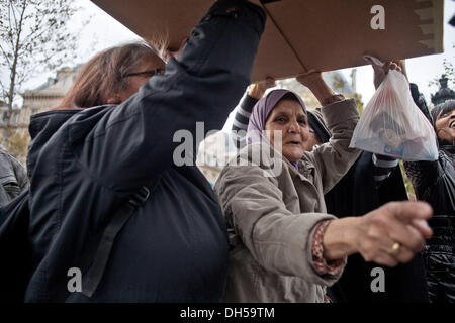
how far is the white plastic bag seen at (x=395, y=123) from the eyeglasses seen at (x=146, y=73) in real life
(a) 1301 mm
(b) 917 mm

(b) 917 mm

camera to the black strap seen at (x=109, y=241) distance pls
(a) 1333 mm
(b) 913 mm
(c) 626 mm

(b) 913 mm

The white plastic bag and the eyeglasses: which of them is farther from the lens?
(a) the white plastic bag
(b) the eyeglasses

(a) the white plastic bag

